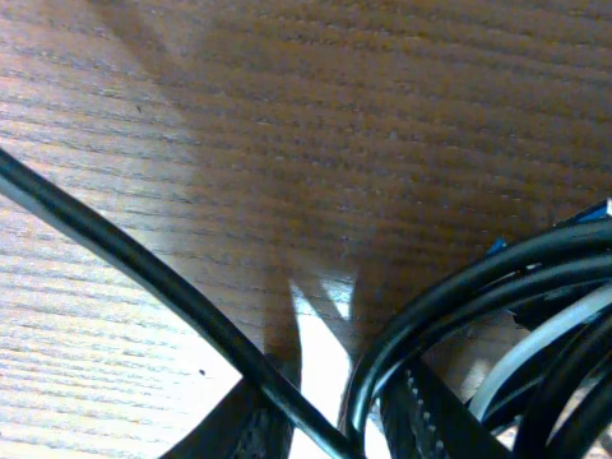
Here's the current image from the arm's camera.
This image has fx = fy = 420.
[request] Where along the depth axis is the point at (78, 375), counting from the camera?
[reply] Its depth is about 4.0 in.
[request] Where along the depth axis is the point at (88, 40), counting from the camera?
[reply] Its depth is about 2.8 in.
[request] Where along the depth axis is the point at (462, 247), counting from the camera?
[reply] Its depth is about 3.2 in.
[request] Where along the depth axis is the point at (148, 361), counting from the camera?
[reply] Its depth is about 3.8 in.
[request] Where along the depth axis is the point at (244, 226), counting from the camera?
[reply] Its depth is about 3.3 in.
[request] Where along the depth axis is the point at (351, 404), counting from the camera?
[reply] Its depth is about 3.4 in.
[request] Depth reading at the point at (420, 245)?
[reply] The camera is 3.2 in from the point at (420, 245).
